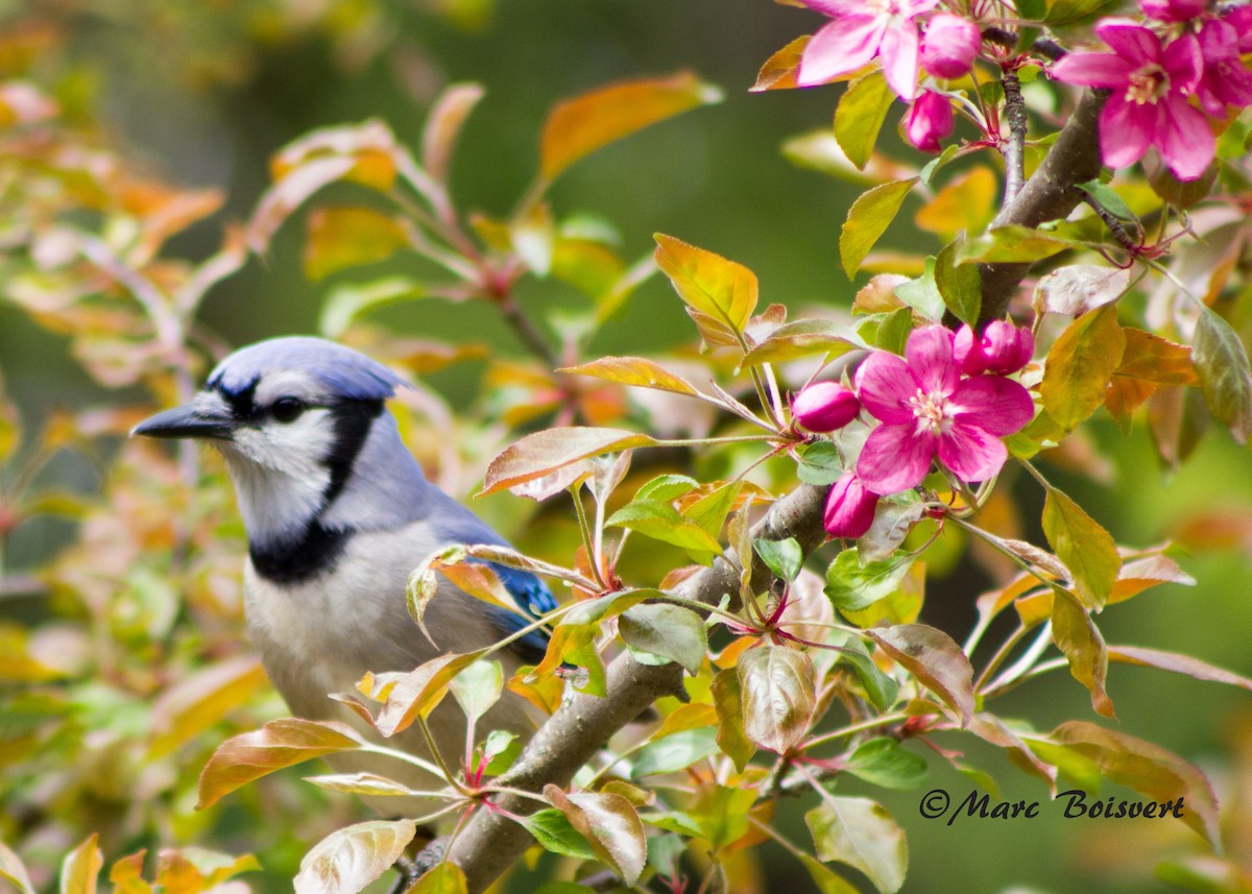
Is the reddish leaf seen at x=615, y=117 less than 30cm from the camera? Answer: no
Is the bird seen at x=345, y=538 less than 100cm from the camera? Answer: yes
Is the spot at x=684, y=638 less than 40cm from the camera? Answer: yes
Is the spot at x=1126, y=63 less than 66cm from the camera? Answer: yes
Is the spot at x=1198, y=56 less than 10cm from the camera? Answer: no
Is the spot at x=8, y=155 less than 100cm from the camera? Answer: yes
